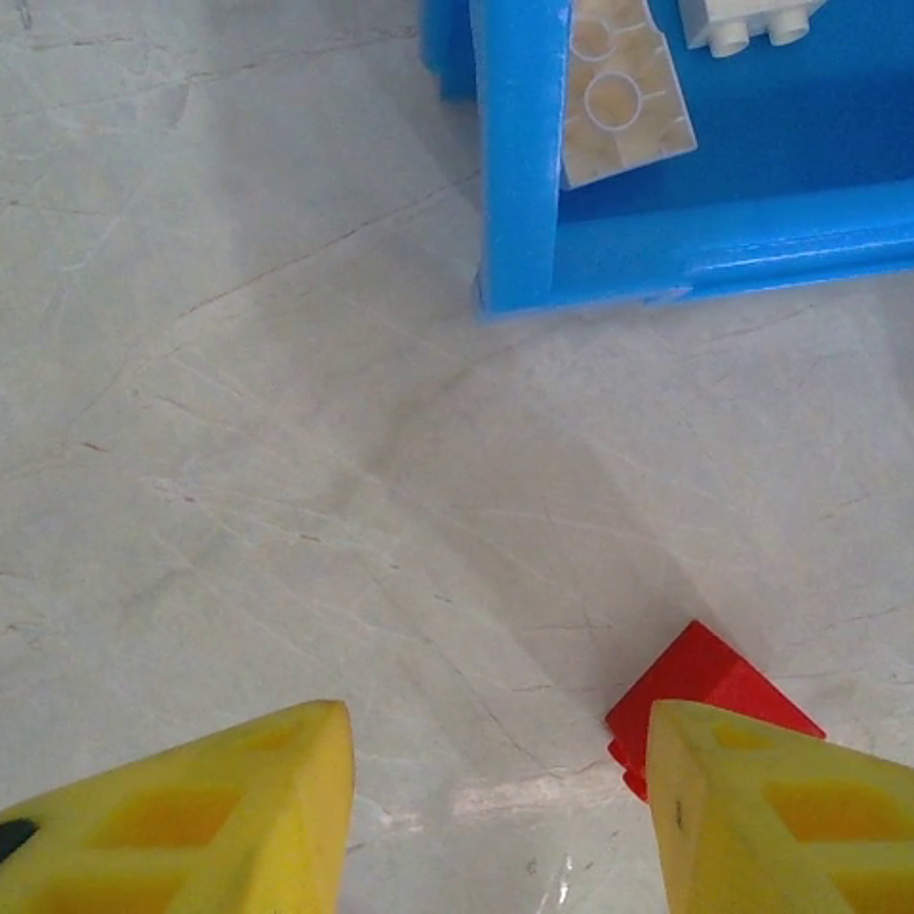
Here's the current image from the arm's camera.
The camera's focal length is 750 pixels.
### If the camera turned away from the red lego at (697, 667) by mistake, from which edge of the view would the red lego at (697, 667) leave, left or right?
right

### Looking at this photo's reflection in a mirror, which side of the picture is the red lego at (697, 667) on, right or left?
left

